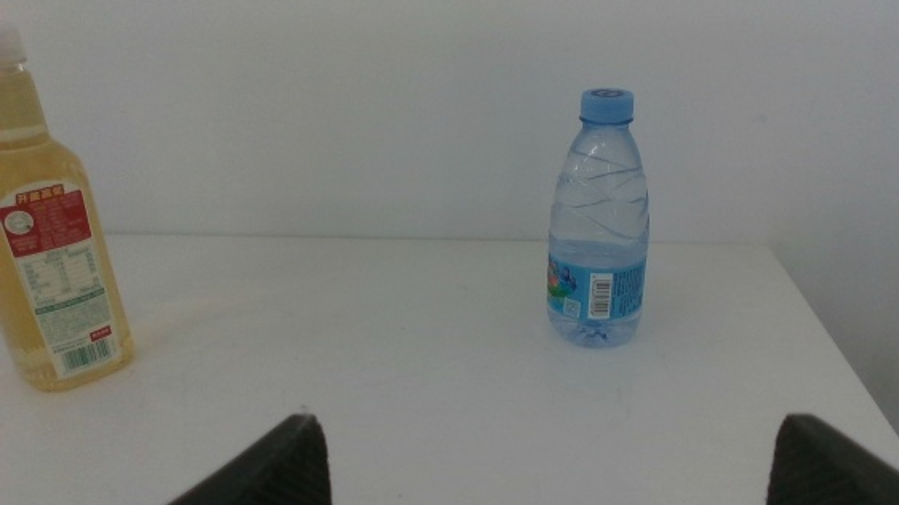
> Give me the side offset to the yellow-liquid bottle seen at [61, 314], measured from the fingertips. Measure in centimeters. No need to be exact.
left 26 cm
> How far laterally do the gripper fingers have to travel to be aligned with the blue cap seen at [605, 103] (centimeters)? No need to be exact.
right 5 cm
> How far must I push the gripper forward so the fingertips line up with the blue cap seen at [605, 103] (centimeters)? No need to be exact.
approximately 33 cm
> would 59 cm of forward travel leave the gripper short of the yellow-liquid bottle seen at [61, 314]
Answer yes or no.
no
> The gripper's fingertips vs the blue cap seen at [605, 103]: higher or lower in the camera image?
lower
